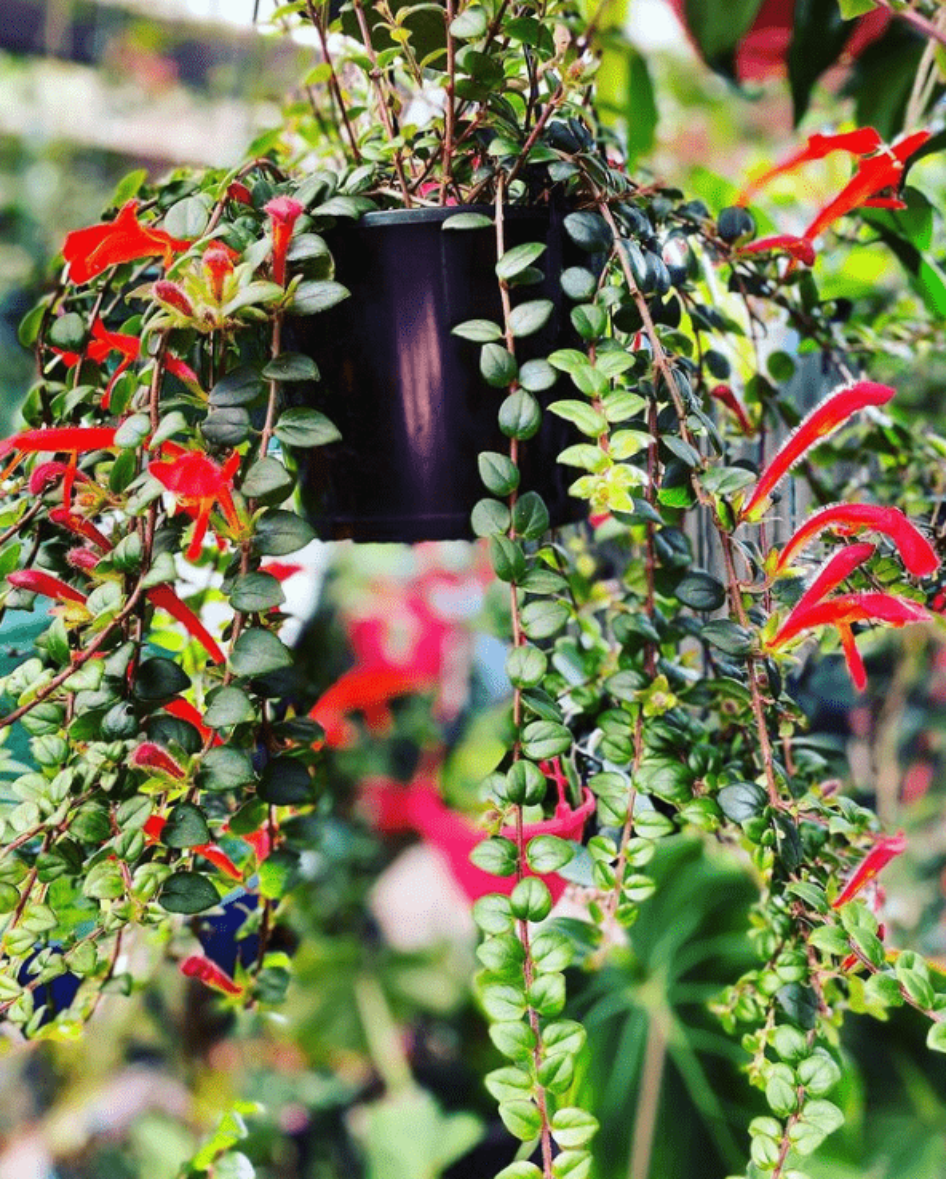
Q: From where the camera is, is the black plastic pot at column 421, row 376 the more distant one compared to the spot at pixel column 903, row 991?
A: yes
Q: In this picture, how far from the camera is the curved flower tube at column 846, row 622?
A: 55.8 cm
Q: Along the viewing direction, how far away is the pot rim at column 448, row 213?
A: 60.0 cm
